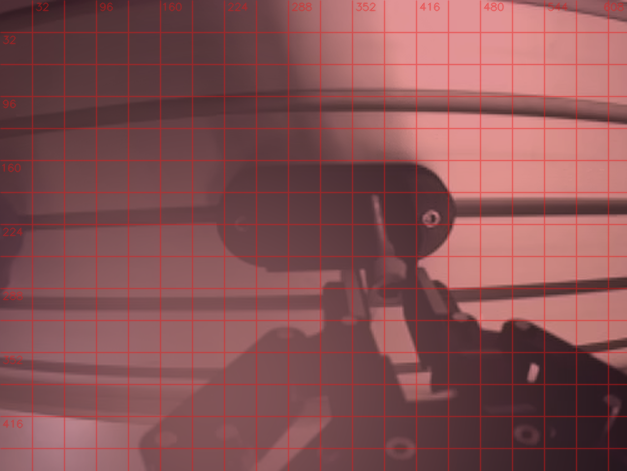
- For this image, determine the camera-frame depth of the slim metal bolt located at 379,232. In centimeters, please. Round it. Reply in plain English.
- I'd estimate 19 centimetres.
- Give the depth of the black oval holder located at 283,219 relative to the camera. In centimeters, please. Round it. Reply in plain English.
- Its depth is about 20 centimetres.
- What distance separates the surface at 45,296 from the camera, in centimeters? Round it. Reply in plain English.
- The surface at 45,296 sits about 23 centimetres away.
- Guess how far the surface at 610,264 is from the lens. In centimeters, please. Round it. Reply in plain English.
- It's roughly 23 centimetres from the lens.
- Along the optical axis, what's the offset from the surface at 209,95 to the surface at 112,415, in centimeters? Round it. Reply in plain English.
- I'd say 8 centimetres.
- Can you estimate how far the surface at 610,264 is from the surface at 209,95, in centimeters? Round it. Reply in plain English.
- Approximately 23 centimetres.
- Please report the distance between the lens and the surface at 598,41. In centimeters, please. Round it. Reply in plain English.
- Maybe 18 centimetres.
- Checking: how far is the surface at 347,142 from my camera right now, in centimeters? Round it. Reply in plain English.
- It's roughly 20 centimetres from the lens.
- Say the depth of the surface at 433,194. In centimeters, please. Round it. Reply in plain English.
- I'd say 20 centimetres.
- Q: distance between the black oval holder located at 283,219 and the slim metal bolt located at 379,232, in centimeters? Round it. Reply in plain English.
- Approximately 4 centimetres.
